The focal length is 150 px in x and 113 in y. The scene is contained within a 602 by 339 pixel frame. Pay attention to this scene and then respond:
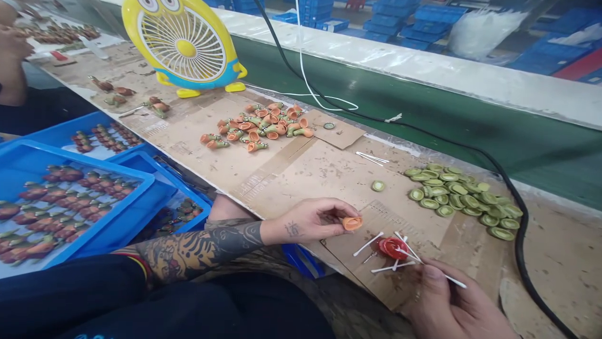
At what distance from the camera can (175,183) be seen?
1.453 feet

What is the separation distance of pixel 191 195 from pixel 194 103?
396 mm

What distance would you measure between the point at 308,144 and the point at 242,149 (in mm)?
175

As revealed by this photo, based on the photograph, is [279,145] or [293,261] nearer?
[279,145]

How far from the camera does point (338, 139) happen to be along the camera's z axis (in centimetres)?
40.9

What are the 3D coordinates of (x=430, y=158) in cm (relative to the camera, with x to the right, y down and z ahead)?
(32.9, -3.8, 40.3)

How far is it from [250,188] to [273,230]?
0.464 feet

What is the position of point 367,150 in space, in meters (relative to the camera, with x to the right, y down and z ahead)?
(0.174, -0.065, 0.405)

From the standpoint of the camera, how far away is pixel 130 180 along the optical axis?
440 millimetres

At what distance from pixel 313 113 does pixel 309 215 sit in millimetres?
404

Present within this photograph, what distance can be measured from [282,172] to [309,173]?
0.06 m

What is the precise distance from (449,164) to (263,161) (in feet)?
1.53

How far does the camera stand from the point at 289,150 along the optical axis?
1.276ft

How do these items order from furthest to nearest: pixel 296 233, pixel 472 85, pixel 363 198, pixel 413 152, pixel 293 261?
pixel 472 85
pixel 293 261
pixel 413 152
pixel 363 198
pixel 296 233

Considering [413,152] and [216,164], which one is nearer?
[216,164]

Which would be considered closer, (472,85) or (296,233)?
(296,233)

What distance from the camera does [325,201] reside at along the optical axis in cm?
22.3

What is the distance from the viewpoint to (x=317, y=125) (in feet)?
1.42

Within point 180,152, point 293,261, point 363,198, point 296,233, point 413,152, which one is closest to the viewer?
point 296,233

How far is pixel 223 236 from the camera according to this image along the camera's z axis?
232mm

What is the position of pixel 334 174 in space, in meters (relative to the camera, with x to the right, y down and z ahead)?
(0.080, 0.016, 0.358)

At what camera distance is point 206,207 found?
40.7cm

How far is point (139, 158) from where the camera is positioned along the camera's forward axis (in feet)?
1.65
